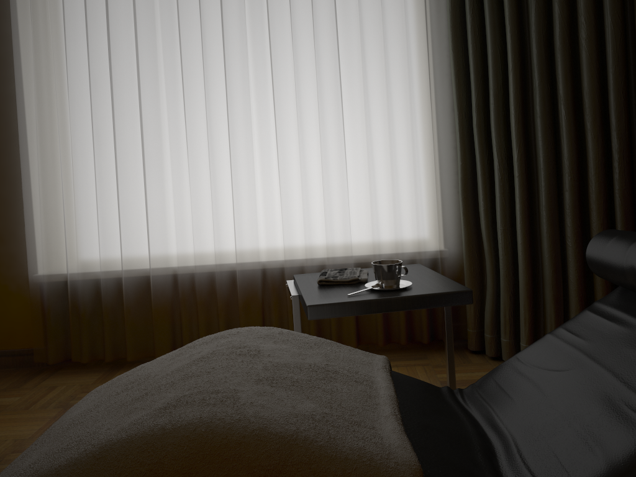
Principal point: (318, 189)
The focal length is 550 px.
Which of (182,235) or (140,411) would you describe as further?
(182,235)

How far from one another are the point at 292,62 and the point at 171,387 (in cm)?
191

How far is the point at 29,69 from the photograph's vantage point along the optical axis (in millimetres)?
2711

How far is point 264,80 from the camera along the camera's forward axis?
8.77ft

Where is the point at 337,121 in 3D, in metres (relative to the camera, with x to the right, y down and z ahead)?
(0.09, -0.33, 2.65)

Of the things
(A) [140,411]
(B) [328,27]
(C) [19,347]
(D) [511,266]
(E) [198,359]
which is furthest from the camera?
(C) [19,347]

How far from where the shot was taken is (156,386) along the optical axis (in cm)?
110

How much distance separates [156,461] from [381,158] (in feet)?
6.57

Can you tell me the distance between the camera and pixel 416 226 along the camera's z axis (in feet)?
8.72

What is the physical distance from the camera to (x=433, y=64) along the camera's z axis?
104 inches

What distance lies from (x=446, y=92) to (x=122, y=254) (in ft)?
5.78

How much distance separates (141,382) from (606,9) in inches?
80.1

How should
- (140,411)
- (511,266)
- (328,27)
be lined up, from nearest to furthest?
(140,411), (511,266), (328,27)

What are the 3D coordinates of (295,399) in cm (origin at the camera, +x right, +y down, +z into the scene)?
(-4, 38, 100)

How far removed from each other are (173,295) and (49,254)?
640mm

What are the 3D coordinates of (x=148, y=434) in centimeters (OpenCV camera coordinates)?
(-27, 39, 87)

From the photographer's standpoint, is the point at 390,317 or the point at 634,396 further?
the point at 390,317

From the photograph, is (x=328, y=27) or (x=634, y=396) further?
(x=328, y=27)

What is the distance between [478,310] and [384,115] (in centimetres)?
103

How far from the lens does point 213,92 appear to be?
2682 mm

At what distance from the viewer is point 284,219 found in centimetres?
267

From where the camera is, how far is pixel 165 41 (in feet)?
8.77

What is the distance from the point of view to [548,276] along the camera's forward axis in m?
2.24
